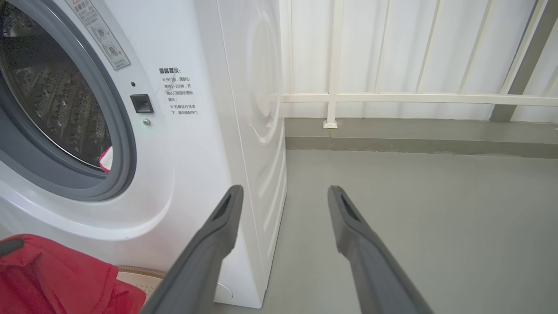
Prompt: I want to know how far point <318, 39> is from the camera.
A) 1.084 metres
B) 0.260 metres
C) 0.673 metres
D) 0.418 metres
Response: A) 1.084 metres

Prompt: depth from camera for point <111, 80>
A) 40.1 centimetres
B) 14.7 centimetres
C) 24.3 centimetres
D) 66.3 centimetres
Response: C) 24.3 centimetres

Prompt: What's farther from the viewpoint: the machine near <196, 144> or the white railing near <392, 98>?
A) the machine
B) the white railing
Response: B) the white railing

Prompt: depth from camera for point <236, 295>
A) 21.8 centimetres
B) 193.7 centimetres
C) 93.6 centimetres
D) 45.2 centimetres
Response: D) 45.2 centimetres

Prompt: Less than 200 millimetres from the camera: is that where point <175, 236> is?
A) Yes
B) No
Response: B) No

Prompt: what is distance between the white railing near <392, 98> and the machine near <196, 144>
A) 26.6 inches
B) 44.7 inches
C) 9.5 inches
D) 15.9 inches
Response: B) 44.7 inches

